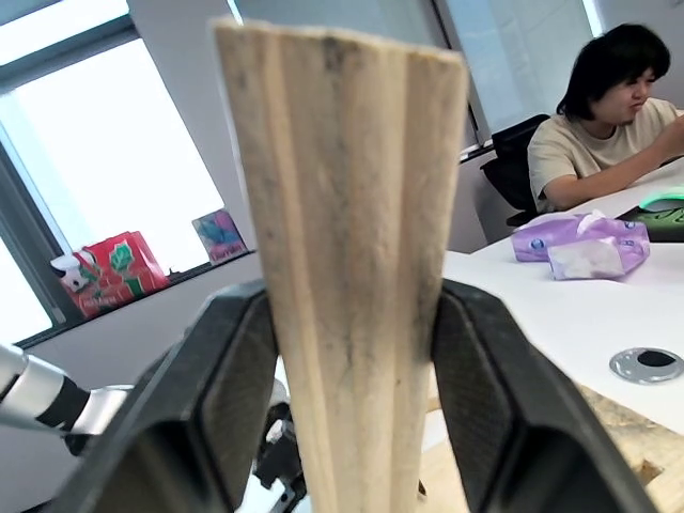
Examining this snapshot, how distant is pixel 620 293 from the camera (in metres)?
0.44

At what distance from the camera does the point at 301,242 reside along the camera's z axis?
67 millimetres

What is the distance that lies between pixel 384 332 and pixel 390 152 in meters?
0.04

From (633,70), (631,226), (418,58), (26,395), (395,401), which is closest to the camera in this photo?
(418,58)

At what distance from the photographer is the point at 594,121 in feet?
3.23

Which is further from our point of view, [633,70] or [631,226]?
[633,70]

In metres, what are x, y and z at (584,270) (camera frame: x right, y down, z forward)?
(0.362, -0.003, 0.494)

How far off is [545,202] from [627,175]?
0.22 m

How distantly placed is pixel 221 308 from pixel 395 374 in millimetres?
46

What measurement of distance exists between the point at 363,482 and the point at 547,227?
0.65m

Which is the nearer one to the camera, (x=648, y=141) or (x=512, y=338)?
(x=512, y=338)

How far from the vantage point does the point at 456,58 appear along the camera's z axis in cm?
6.3

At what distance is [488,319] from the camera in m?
0.07

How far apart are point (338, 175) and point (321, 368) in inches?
1.86

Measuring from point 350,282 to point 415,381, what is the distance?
0.04 m

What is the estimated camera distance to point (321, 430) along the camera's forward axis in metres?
0.09

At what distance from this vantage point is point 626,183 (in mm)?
849

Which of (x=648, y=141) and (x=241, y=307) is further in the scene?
(x=648, y=141)

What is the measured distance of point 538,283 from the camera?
0.56 meters

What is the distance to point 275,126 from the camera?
0.06 m

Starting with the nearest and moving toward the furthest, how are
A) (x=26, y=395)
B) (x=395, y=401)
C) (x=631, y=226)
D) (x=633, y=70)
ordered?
1. (x=395, y=401)
2. (x=26, y=395)
3. (x=631, y=226)
4. (x=633, y=70)

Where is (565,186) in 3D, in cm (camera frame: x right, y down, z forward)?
(64.7, -25.5, 95.6)

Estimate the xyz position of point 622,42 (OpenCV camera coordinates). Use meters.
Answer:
(0.750, -0.627, 0.857)
